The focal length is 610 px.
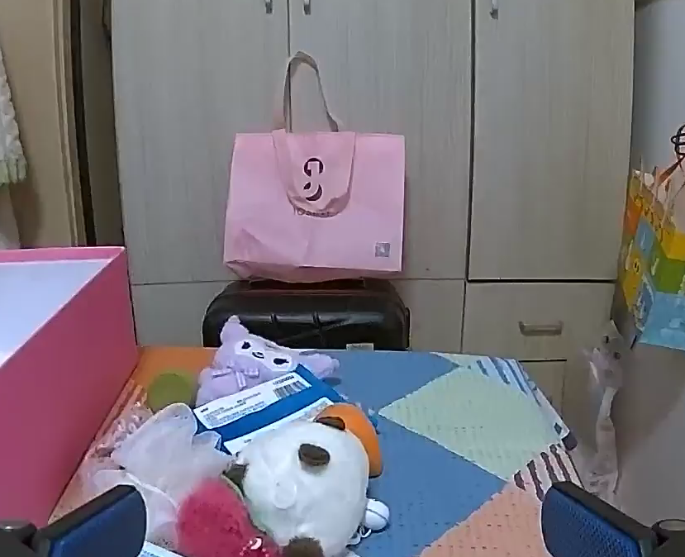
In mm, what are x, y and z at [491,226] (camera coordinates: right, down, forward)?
(299, -109, 1223)

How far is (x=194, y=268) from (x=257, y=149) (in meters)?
0.288

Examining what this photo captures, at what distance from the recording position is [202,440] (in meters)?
0.324

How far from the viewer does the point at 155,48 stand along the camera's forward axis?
1.106 m

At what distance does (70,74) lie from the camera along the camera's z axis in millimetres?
1246

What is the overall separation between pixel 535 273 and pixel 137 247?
82.6 centimetres

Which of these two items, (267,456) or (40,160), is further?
(40,160)

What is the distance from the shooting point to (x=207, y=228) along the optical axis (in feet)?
3.971

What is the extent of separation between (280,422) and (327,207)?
2.305 ft

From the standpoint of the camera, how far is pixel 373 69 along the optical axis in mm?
1128

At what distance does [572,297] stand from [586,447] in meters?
0.327

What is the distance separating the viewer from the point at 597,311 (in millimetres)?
1286

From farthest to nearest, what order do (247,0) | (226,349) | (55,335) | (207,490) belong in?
(247,0) → (226,349) → (55,335) → (207,490)

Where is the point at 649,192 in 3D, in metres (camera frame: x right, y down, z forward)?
(0.495, -0.150, 0.908)

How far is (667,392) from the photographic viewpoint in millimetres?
1007

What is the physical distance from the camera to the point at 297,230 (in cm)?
107.9

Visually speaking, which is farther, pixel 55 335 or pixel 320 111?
pixel 320 111

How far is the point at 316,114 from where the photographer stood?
1.150 m

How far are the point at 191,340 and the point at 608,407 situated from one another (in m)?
0.889

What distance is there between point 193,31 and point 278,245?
17.93 inches

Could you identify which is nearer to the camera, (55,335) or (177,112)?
(55,335)

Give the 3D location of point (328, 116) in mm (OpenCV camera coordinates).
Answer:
(-26, -309, 1152)

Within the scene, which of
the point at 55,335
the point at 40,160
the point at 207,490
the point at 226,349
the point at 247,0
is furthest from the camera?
the point at 40,160
